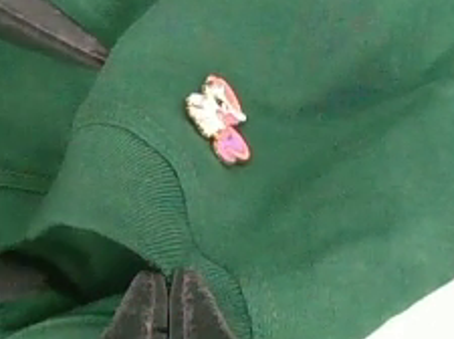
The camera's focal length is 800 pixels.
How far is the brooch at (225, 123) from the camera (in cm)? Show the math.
Real span: about 2.2 cm
Edges: (201, 91), (249, 156)
Span in the image = sqrt((249 - 201)^2 + (156 - 91)^2) = 81 px
Depth = focal length * real span / span in the image = 800 * 2.2 / 81 = 21.7 cm
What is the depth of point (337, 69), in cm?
22.7
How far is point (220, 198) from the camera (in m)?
0.18
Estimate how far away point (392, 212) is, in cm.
18.5
